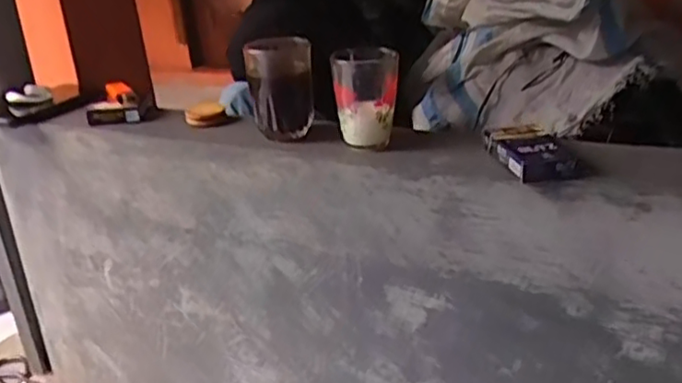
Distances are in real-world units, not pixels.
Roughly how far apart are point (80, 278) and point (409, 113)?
1.320 metres

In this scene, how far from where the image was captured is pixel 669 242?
542mm

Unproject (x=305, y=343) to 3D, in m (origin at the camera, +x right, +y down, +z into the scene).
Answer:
(-0.041, 0.178, 0.774)

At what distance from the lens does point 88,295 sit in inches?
35.74

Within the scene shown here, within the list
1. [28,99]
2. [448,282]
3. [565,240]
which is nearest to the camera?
[565,240]

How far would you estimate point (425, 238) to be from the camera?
2.117ft

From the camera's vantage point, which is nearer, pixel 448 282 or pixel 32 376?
pixel 448 282

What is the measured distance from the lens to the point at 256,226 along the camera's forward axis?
735 millimetres

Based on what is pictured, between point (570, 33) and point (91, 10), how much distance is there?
133.2 cm

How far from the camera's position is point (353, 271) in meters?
0.701

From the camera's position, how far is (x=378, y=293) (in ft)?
2.289

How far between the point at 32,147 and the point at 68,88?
0.816 feet

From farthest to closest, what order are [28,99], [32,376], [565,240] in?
[32,376] → [28,99] → [565,240]

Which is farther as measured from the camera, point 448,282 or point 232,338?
point 232,338

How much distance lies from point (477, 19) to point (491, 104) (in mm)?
335

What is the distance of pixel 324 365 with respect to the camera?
774 mm

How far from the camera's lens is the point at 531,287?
0.616m

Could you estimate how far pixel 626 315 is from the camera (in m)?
0.586

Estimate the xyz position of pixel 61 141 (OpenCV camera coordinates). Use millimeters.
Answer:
(-342, -61, 811)

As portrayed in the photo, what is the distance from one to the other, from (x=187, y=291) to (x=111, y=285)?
0.415 feet

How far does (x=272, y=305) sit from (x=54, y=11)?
1.970ft

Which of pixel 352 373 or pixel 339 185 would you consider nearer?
pixel 339 185

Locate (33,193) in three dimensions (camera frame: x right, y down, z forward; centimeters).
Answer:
(-40.3, 0.3, 87.0)
